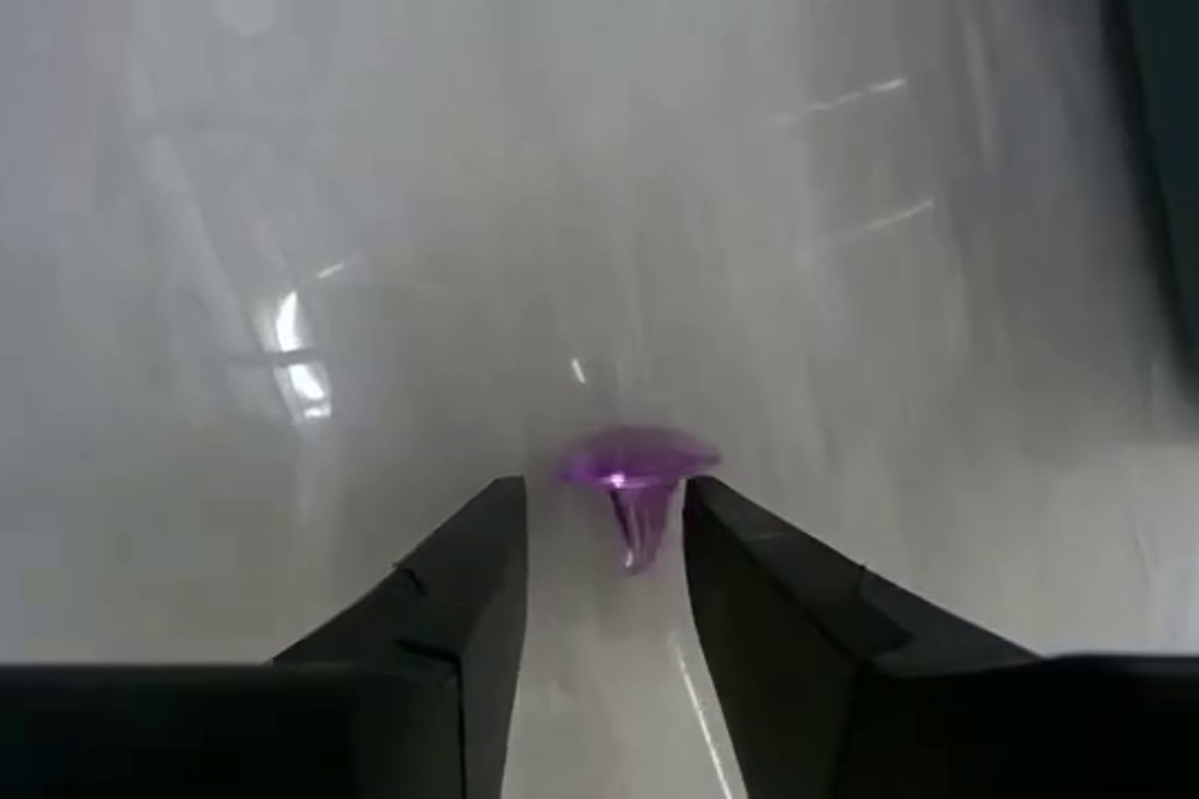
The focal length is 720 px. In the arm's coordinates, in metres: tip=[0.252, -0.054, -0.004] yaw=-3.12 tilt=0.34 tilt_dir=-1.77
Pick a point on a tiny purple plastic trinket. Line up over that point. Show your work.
Tiny purple plastic trinket: pixel (629, 480)
Going straight down, the gripper lands at: (622, 515)
Error right in the image ≈ 0.000 m
Error up in the image ≈ 0.005 m
Image right, in the arm's axes = (cos(yaw), sin(yaw)) = (cos(-3.12), sin(-3.12)) = (-1.000, -0.022)
Image up, in the arm's axes = (-sin(yaw), cos(yaw)) = (0.022, -1.000)
Move = error right · image right + error up · image up = 0.000 · (-1.000, -0.022) + 0.005 · (0.022, -1.000) = (0.000, -0.005) m
New position = tip + move = (0.252, -0.054) + (0.000, -0.005) = (0.252, -0.059) m
Distance to move = √(0.000² + (-0.005)²) = 0.005 m
Already lined up (within 0.02 m)? 0.005 < 0.02, so yes
